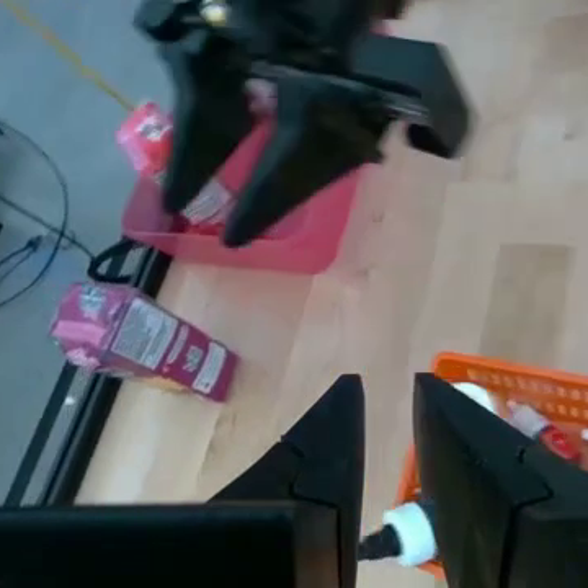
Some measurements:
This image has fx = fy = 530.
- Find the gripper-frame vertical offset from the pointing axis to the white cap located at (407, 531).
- 0.133 m down
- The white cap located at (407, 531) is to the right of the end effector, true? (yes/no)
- yes
